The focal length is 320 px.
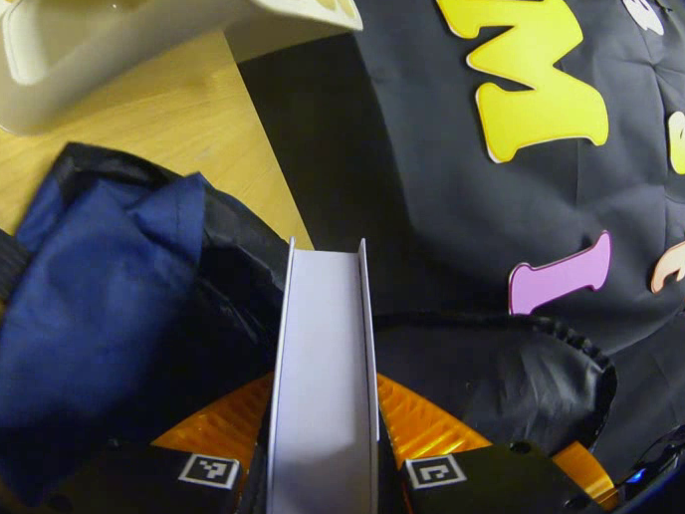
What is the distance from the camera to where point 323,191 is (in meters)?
0.505

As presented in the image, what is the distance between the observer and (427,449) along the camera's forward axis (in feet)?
0.261

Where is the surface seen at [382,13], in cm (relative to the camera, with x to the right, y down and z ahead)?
(6.5, -39.8, 32.3)

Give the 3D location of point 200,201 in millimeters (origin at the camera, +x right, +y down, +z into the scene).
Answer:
(-78, -34, 158)

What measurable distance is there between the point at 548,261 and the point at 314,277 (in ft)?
1.809

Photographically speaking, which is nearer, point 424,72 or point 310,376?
point 310,376

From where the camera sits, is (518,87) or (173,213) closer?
(173,213)

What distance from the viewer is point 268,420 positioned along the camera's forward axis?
3.85 inches

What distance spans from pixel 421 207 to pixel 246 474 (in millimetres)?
492

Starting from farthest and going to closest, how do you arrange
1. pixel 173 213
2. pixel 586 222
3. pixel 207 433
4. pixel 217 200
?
1. pixel 586 222
2. pixel 217 200
3. pixel 173 213
4. pixel 207 433

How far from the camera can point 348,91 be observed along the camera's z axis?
399 millimetres

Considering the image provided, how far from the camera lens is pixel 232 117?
33.9cm

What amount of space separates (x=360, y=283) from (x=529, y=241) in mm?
492

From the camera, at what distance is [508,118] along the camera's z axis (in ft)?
1.367

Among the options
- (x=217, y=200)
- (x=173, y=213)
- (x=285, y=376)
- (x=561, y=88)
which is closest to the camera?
(x=285, y=376)

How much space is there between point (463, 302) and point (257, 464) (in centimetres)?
56.7

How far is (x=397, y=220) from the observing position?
516mm

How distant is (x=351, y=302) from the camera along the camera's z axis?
0.469ft

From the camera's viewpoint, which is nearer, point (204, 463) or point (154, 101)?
point (204, 463)

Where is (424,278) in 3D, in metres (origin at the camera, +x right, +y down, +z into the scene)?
(0.151, 0.045, 0.566)

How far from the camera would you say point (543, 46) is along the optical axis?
1.083ft

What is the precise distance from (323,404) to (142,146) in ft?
0.738

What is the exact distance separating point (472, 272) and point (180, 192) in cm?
51.2
